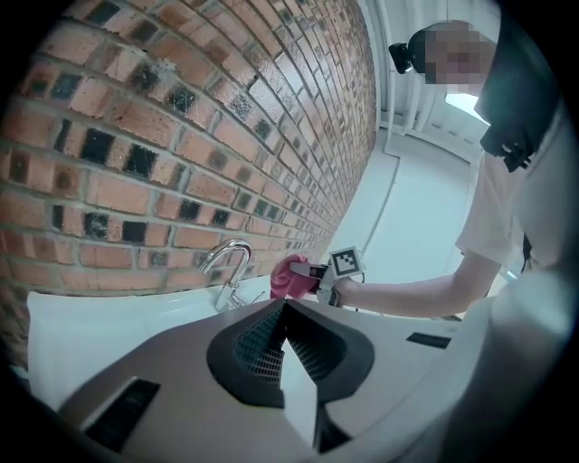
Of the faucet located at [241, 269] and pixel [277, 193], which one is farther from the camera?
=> pixel [277, 193]
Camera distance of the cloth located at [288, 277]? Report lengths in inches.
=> 14.8 inches
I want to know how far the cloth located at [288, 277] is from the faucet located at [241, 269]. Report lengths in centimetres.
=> 13.3 centimetres
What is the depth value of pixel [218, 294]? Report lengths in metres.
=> 0.395 metres
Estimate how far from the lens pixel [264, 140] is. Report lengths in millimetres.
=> 304 millimetres
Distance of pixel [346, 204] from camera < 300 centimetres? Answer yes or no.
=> yes
